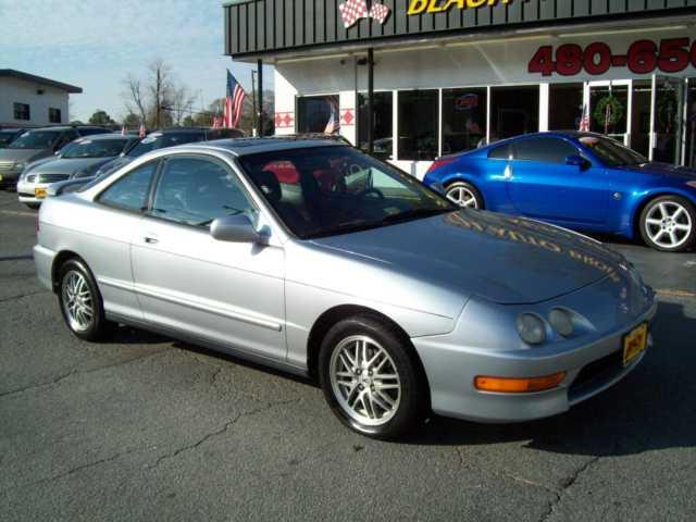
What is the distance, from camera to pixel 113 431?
4.02 m

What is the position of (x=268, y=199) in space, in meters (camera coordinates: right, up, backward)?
(-0.46, 0.36, -4.34)

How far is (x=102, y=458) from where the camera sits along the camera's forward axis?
3691 millimetres

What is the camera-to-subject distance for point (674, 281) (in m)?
7.20

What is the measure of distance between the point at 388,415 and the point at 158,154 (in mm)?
2550

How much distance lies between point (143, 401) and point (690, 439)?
9.79 ft

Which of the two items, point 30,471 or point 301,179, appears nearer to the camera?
point 30,471

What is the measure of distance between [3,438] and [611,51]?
1377 cm

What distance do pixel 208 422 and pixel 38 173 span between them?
12.1 m

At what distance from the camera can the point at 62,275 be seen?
568 centimetres

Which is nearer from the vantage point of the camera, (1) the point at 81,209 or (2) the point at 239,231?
(2) the point at 239,231

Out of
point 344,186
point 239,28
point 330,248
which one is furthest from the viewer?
point 239,28

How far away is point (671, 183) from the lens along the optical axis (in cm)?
877

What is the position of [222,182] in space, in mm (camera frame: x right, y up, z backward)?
(-770, 483, -4605)

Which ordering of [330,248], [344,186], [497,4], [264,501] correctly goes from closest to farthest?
[264,501], [330,248], [344,186], [497,4]

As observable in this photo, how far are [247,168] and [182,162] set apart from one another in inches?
24.8

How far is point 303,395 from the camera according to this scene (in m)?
4.44

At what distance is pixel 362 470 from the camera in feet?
11.4

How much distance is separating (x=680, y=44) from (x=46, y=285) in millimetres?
12510

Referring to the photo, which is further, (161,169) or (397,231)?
(161,169)

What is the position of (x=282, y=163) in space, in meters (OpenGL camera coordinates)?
(-0.41, 0.61, -4.68)

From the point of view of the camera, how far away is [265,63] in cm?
2023

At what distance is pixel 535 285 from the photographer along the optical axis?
3611 mm
